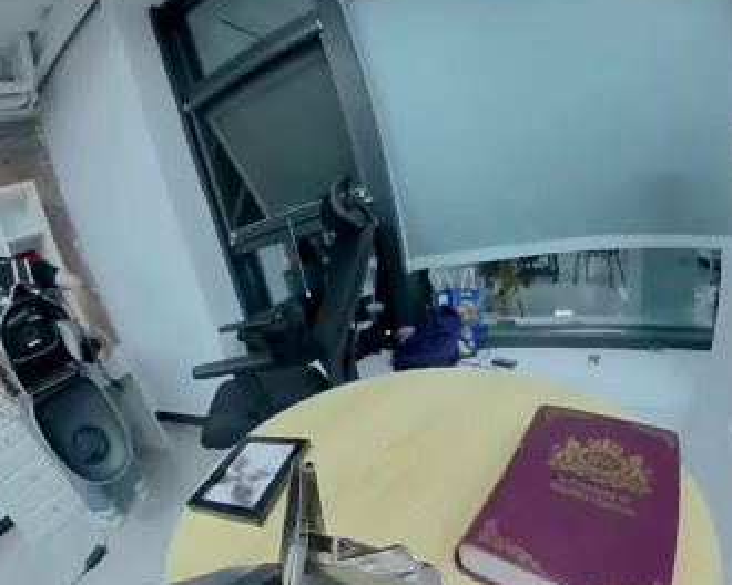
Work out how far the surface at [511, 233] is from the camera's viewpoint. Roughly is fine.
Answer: Approx. 1.4 metres
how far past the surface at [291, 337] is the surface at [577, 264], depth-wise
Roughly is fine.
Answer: Approx. 2.4 metres
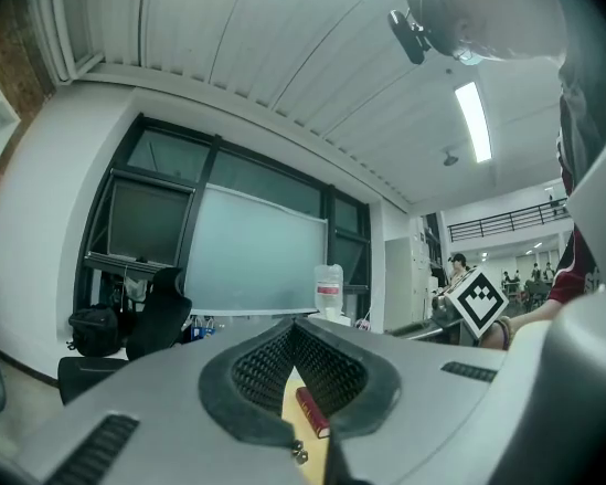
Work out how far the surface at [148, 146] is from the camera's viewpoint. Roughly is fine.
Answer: Approx. 1.1 metres
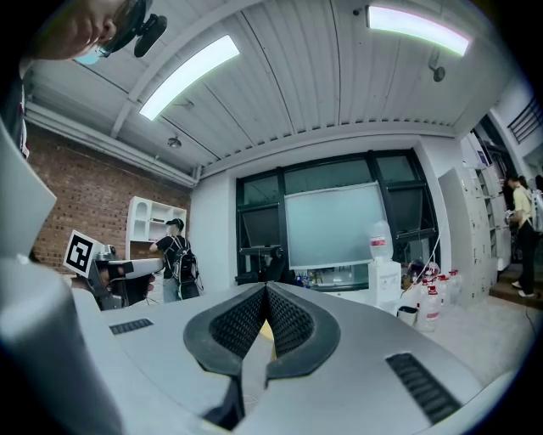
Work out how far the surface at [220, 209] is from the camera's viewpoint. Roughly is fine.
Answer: Approx. 2.3 metres
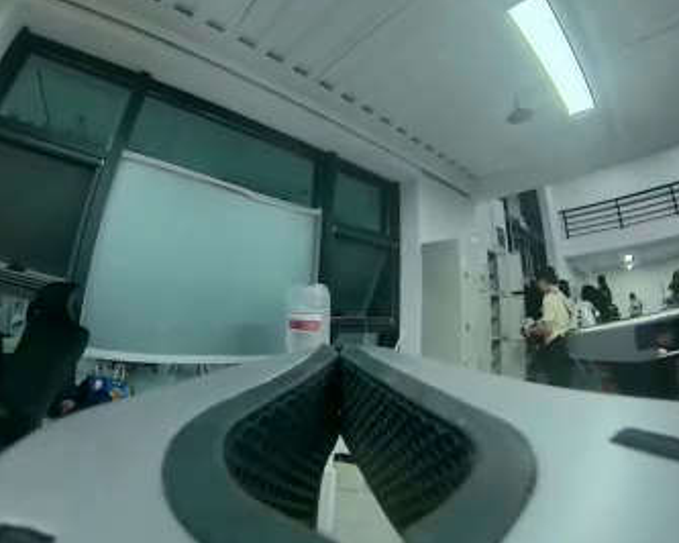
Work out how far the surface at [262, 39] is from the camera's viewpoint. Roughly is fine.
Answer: Approx. 1.7 metres
